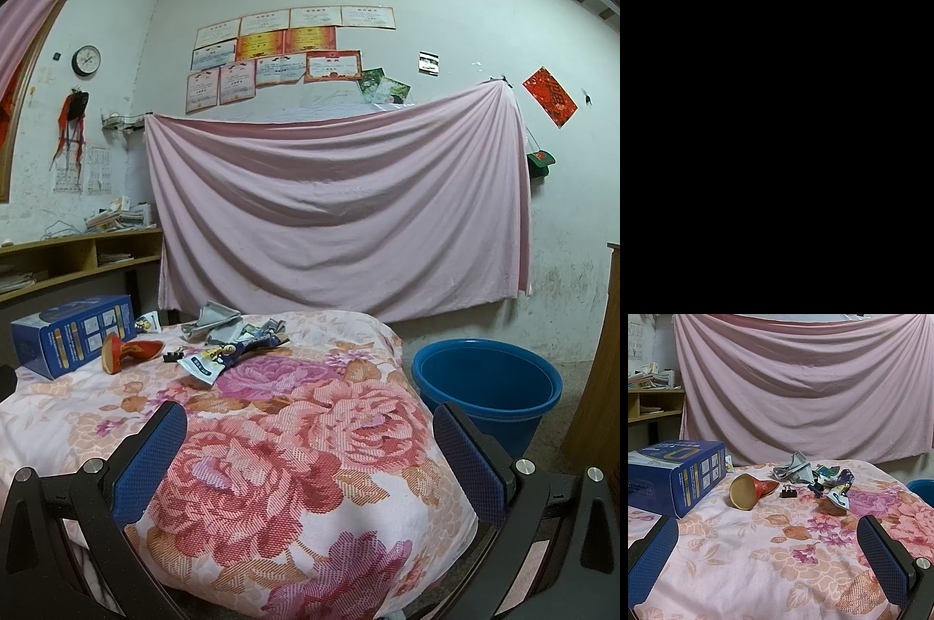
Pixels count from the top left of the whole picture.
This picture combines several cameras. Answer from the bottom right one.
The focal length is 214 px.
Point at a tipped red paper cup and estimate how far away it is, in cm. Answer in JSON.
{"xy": [749, 491], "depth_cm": 29.3}
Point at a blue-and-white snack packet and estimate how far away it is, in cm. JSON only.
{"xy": [841, 494], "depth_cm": 30.0}
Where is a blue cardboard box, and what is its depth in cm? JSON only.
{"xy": [667, 479], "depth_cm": 24.7}
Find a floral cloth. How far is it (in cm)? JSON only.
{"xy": [750, 555], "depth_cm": 19.6}
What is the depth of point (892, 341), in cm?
106.9
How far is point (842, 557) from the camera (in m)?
0.190
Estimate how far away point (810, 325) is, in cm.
110.9
